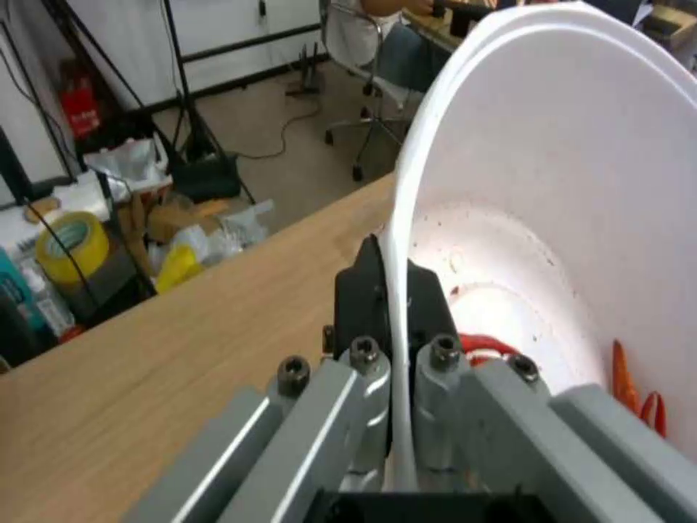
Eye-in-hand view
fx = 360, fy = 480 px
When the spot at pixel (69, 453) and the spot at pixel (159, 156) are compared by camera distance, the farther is the spot at pixel (159, 156).
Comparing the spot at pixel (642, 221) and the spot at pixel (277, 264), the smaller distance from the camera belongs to the spot at pixel (642, 221).
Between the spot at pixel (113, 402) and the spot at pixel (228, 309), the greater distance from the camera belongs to the spot at pixel (228, 309).
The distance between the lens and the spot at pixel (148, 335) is 22in.
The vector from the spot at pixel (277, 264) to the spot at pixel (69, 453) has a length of 14in.
